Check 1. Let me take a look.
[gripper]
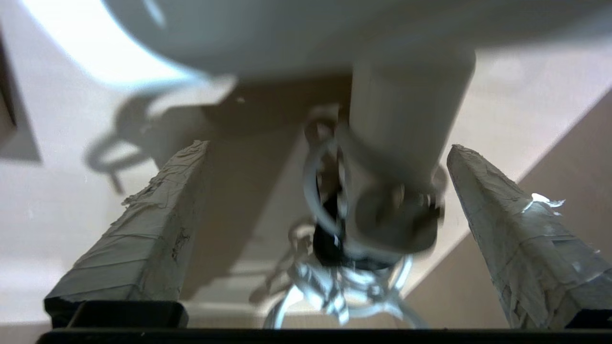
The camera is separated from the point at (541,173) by 273 mm.
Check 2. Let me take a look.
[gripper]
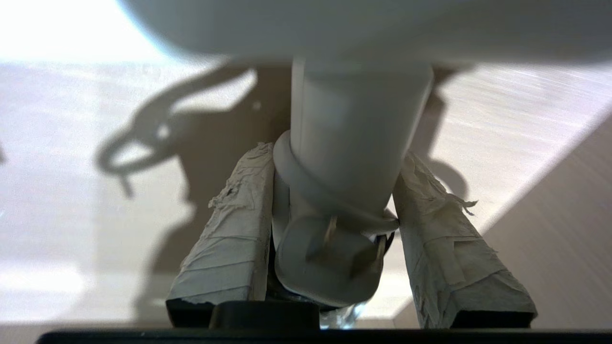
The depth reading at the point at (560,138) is 253 mm.
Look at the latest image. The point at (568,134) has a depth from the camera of 249 mm.
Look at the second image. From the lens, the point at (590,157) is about 236 mm away.
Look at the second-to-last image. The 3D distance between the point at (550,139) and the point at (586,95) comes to 41 mm.
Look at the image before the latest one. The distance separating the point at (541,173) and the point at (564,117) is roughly 51 mm.
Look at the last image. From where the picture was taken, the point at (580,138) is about 243 mm away.
